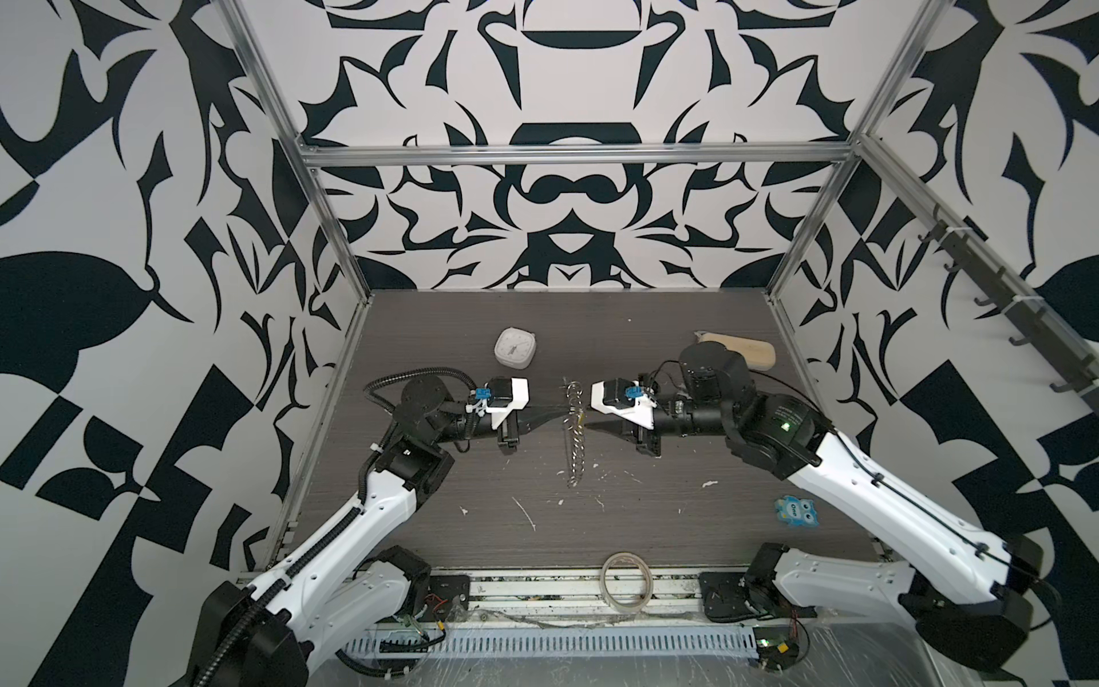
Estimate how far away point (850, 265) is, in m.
0.963
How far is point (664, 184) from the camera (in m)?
1.028
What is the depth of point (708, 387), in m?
0.493
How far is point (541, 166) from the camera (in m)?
0.992
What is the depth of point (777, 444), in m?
0.457
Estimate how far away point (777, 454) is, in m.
0.459
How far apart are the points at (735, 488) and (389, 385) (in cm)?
73.7
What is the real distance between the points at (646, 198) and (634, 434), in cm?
69.1
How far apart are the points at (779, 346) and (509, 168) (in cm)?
81.9
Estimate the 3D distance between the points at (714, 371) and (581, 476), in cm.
25.3
